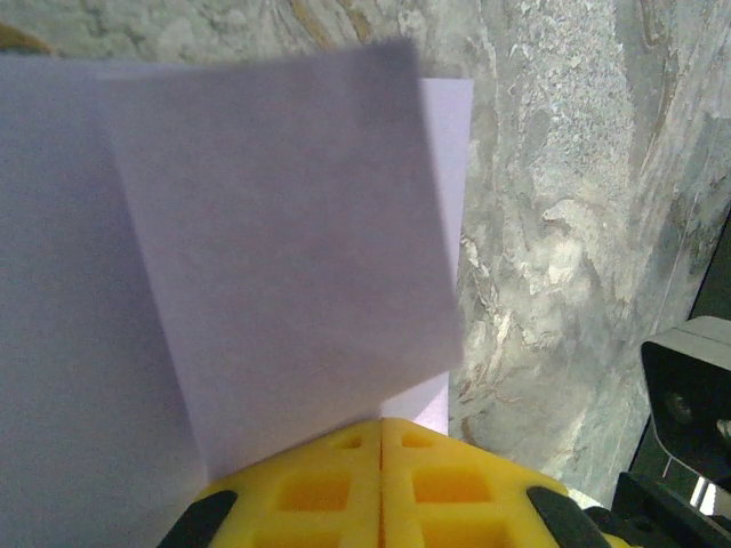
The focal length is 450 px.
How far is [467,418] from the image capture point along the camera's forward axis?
4.84 inches

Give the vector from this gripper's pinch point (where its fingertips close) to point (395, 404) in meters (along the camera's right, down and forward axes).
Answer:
(0.004, -0.007, 0.002)

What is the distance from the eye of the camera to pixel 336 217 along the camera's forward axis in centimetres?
7.0

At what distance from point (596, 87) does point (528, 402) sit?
0.101 m

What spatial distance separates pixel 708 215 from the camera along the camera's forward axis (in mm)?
300

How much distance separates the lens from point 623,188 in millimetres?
165

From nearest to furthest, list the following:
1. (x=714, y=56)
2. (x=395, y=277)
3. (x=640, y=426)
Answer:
1. (x=395, y=277)
2. (x=714, y=56)
3. (x=640, y=426)

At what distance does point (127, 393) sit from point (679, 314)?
0.366m

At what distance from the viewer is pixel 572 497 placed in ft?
0.774

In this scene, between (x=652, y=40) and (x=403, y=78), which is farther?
(x=652, y=40)

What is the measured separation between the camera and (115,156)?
0.155ft

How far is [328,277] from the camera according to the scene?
2.84 inches

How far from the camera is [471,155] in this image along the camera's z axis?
92 millimetres

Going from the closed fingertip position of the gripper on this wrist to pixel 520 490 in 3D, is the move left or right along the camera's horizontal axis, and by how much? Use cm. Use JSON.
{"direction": "right", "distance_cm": 1.9}

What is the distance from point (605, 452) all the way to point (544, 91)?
0.242m

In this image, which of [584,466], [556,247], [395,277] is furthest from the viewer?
[584,466]

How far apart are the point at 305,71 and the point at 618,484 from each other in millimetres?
182

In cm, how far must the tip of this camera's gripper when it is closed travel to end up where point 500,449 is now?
7.1

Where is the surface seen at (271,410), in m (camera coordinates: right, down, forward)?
(-0.016, 0.022, 0.071)

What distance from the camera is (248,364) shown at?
2.60 inches

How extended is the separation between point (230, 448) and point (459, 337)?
6.0 cm

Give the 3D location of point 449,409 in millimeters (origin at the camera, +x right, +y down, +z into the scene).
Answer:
(20, 34, 114)

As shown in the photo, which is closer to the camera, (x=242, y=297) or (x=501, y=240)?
(x=242, y=297)

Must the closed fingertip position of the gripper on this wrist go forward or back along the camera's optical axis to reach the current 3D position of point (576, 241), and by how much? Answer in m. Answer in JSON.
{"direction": "forward", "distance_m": 0.052}

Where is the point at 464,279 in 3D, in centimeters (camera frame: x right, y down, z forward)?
(2.1, 0.1, 10.3)

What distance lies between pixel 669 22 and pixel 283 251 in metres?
0.170
